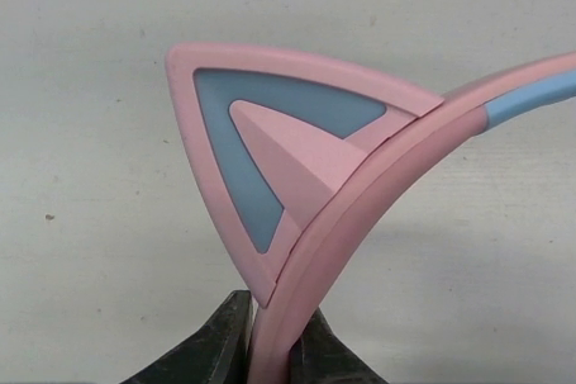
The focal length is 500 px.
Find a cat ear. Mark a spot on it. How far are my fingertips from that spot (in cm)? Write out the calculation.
Where the fingertips would meet: at (273, 304), depth ≈ 14.9 cm
Cat ear: at (277, 123), depth ≈ 9.6 cm
Ahead = object depth - fingertip depth = 9.6 - 14.9 = -5.3 cm
Right of the fingertips ≈ 0.3 cm
Down from the fingertips ≈ -4.1 cm
Straight-line distance = √(ahead² + right² + down²) = √((-5.3)² + 0.3² + (-4.1)²) = 6.7 cm
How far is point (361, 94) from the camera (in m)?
0.095
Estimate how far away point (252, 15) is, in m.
0.357
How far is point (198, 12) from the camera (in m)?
0.360
